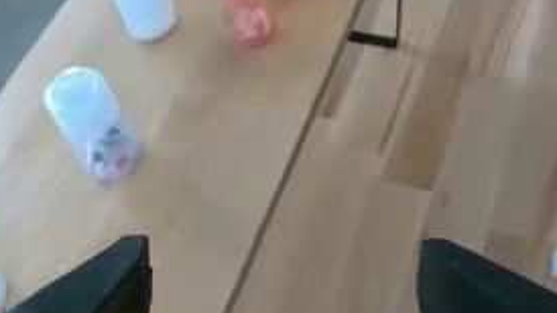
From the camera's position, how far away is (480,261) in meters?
0.097

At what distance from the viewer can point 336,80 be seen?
570 millimetres

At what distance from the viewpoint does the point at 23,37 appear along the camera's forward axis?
1855 millimetres

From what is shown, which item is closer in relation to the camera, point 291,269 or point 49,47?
point 49,47

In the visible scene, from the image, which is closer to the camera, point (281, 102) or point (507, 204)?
point (281, 102)

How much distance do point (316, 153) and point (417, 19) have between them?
0.166m

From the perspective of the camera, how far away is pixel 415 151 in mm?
520

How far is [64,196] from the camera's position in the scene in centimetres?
35.9

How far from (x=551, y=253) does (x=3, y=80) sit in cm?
164.1

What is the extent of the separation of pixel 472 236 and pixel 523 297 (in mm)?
409

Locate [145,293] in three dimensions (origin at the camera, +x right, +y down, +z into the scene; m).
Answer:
(-0.020, 0.021, 0.098)

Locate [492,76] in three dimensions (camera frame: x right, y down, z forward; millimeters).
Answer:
(175, -66, 551)

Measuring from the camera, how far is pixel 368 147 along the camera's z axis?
0.528m

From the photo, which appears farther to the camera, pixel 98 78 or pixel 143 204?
pixel 143 204

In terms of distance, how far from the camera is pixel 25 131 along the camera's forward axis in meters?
0.389

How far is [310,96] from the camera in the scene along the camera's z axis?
377 mm

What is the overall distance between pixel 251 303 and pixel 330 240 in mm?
74

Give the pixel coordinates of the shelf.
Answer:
(192,171)
